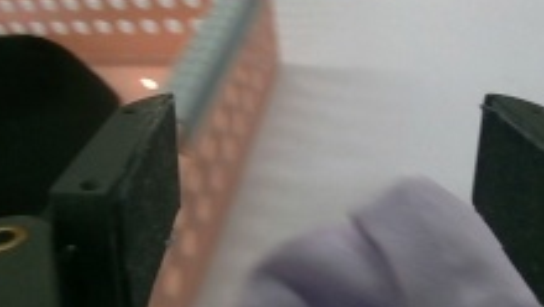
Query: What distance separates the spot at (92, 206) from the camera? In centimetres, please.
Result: 7.0 centimetres.
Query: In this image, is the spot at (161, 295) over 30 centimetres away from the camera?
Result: No.
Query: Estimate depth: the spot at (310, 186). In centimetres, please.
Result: 22.6 centimetres.
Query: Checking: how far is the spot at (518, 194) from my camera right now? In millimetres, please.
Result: 88 millimetres.
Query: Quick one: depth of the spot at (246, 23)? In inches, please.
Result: 7.2 inches.
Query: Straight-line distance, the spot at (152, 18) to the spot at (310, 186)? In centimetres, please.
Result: 13.4 centimetres.
